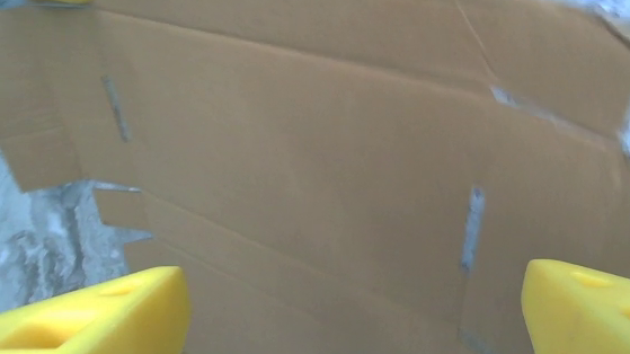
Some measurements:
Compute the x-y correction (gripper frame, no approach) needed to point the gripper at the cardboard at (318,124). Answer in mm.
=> The gripper should go 18 mm to the left and 30 mm down.
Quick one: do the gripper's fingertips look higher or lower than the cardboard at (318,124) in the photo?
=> The gripper's fingertips are lower in the photo.
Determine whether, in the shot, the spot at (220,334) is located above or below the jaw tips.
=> In the shot, the spot at (220,334) is below the jaw tips.
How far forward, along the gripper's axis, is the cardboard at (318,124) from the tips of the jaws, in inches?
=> That'd be 5.4 in.
